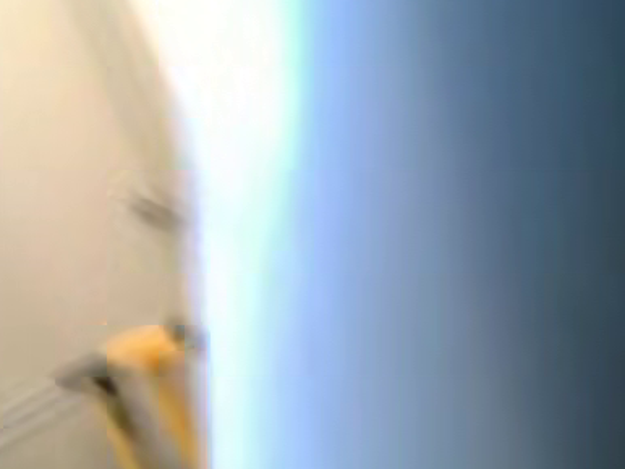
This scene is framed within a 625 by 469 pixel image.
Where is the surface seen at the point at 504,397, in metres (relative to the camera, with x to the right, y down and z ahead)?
(0.019, 0.016, 0.063)

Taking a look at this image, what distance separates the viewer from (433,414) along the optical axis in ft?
0.22

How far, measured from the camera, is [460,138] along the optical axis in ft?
0.16

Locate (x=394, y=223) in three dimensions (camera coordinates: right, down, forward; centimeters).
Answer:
(0.6, -0.1, 5.1)

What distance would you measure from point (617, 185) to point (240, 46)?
0.03 m

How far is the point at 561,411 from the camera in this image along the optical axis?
6.2 cm

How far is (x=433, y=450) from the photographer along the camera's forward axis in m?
0.07

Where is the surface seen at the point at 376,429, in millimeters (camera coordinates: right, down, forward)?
(7, 20, 68)

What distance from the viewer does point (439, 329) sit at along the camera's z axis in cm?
6.0

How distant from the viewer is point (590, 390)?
0.199 feet

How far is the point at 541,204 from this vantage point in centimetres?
5.1

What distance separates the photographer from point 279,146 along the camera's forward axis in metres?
0.06

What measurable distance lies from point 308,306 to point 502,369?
0.02m

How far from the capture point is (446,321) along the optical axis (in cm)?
6.0

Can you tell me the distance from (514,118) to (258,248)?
0.076 ft

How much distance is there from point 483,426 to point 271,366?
22 mm

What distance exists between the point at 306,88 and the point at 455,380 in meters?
0.03
